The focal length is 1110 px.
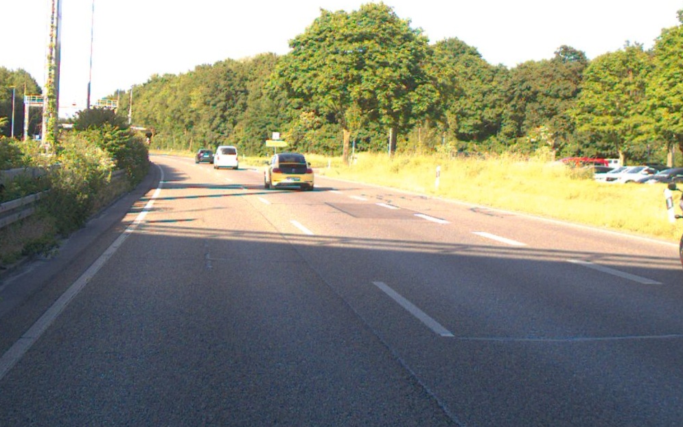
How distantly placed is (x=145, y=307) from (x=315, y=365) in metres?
3.11

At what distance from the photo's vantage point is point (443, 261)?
16.1 metres

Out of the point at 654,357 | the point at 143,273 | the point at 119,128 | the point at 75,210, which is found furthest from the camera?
the point at 119,128

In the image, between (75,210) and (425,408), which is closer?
(425,408)

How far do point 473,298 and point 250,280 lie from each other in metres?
2.69

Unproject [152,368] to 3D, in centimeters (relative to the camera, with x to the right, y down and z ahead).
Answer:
(-132, 103, 772)

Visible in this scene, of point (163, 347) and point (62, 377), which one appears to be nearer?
point (62, 377)

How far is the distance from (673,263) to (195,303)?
860 cm

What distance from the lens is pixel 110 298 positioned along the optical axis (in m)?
11.1

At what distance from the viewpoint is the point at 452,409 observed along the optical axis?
22.0 ft

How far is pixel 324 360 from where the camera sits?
8.12 m

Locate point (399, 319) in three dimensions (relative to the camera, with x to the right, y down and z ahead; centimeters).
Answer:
(52, 92, 1031)

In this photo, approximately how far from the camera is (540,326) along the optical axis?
10137 mm

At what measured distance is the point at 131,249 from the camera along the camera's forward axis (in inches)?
654

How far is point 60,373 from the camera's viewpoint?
7.47 meters

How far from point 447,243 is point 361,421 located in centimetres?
1337

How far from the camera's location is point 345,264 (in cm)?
1523

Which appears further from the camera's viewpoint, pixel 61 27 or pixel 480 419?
pixel 61 27

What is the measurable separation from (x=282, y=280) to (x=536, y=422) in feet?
22.2

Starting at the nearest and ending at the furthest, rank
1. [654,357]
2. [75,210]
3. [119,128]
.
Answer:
[654,357]
[75,210]
[119,128]

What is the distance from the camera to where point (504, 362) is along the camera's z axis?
831cm

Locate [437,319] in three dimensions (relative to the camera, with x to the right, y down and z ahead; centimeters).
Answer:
(87, 92, 1037)

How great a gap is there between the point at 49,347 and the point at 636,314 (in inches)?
226
